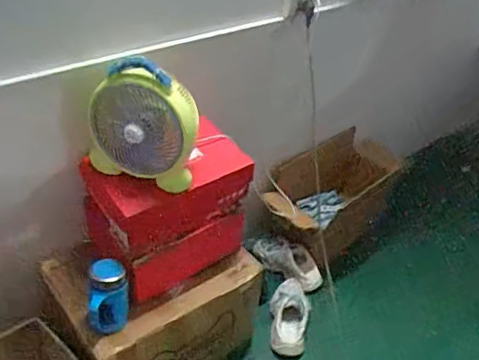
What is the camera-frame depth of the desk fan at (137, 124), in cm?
107.0
